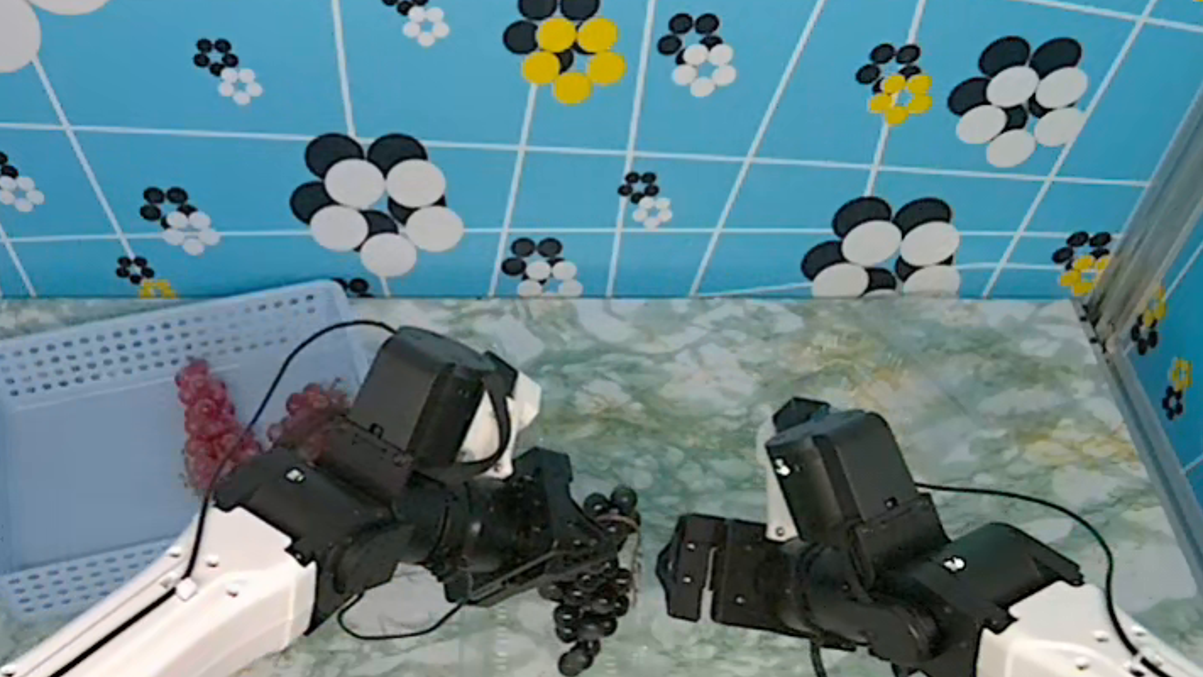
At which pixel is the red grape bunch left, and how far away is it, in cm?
(202, 395), 112.0 cm
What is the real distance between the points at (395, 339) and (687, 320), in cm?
64.7
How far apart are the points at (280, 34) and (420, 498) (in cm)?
54.0
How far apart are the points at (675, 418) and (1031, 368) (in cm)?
35.2
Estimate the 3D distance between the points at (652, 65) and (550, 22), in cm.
9.8
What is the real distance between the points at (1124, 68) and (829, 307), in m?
0.32
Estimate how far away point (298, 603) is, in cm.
57.1
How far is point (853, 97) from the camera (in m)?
1.08
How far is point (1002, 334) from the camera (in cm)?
121.5
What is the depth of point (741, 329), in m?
1.22
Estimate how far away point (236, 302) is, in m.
1.14
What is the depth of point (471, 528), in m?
0.69
